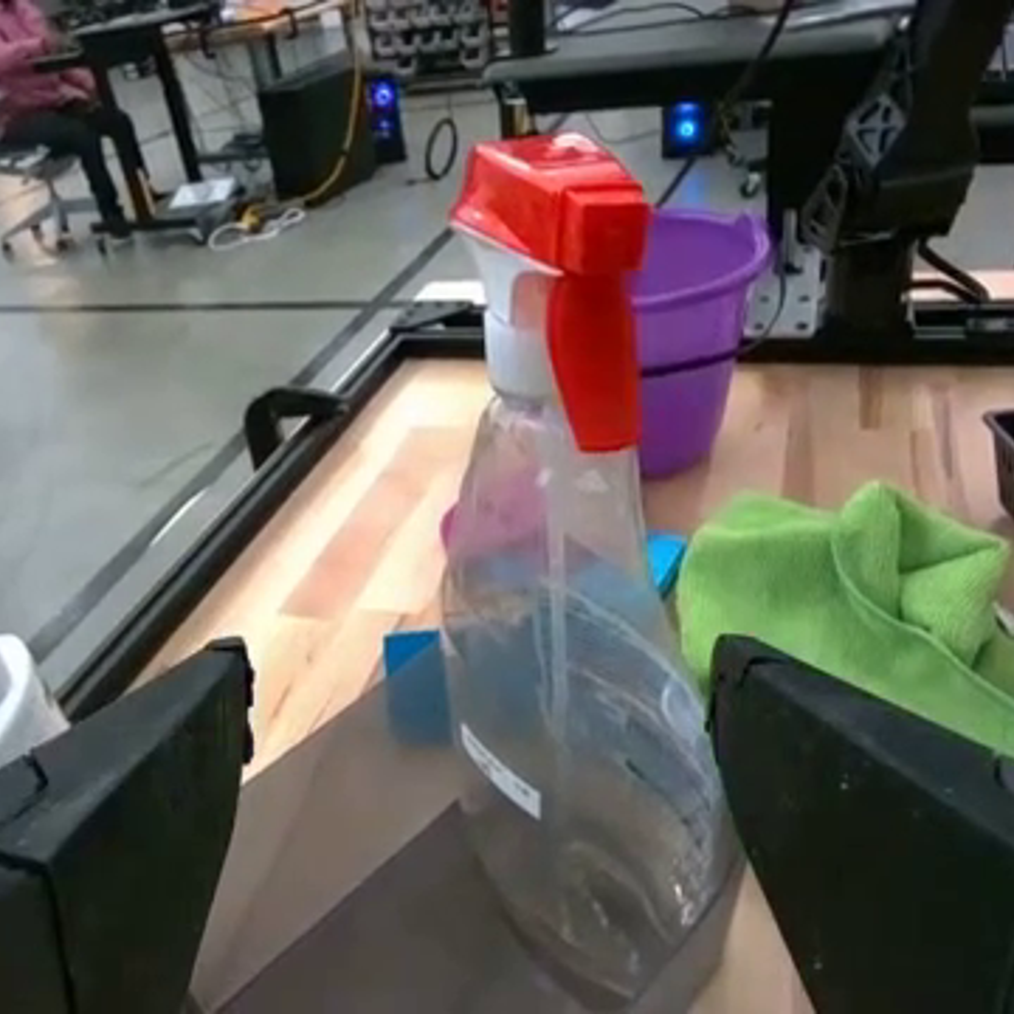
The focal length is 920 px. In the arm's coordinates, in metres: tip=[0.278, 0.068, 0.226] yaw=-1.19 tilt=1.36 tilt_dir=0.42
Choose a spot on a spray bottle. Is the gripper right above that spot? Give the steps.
Spray bottle: pixel (578, 677)
Spot straight below the gripper: below the image
Error right in the image ≈ 0.020 m
Error up in the image ≈ 0.102 m
Image right, in the arm's axes = (cos(yaw), sin(yaw)) = (cos(-1.19), sin(-1.19)) = (0.372, -0.928)
Image up, in the arm's axes = (-sin(yaw), cos(yaw)) = (0.928, 0.372)
Move = error right × image right + error up × image up = 0.020 × (0.372, -0.928) + 0.102 × (0.928, 0.372) = (0.102, 0.019) m
Target = tip + move = (0.278, 0.068) + (0.102, 0.019) = (0.380, 0.087) m
Length of the move = √(0.102² + 0.019²) = 0.104 m
Lined up (within 0.02 m)? 0.104 ≥ 0.02, so no
